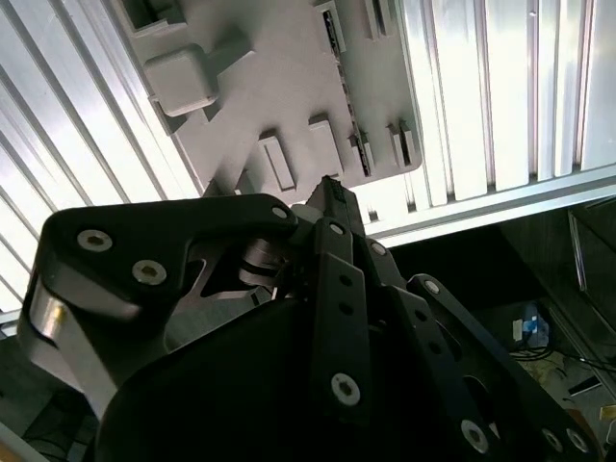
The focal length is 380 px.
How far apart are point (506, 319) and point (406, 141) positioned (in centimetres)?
92.7

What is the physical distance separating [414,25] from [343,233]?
0.249 metres

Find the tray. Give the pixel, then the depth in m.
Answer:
[269, 77], 0.319 m

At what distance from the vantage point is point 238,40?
0.304 meters

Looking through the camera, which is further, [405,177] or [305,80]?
[405,177]

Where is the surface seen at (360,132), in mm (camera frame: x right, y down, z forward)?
(48, -85, 341)

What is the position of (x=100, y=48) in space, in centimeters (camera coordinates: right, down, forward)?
(-17.3, -15.0, 31.6)

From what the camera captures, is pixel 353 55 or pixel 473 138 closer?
pixel 353 55

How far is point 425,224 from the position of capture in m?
0.403

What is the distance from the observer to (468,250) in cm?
125.0

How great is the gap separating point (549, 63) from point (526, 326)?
3.137 ft

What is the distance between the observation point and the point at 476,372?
100 millimetres

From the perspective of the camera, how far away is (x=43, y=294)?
0.077 m

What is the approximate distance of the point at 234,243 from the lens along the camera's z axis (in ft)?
0.348

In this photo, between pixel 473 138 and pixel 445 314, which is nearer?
pixel 445 314

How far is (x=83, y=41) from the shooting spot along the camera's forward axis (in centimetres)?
31.4

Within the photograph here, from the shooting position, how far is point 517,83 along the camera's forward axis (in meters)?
0.321

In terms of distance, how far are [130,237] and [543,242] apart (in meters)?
1.471
